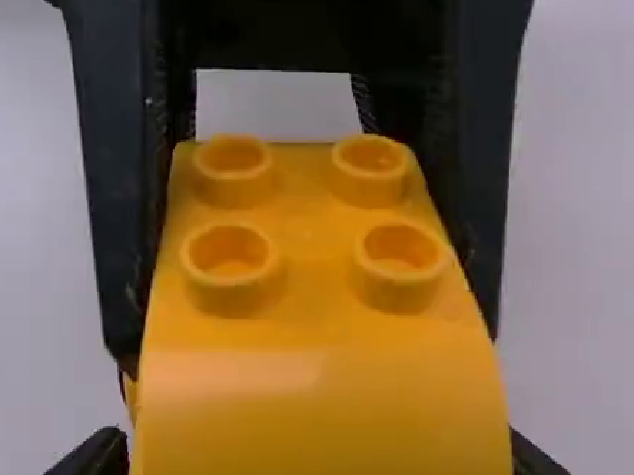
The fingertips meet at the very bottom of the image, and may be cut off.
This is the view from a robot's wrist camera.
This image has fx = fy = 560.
* **EE-frame vertical error the yellow block at (324, 438):** 35mm up
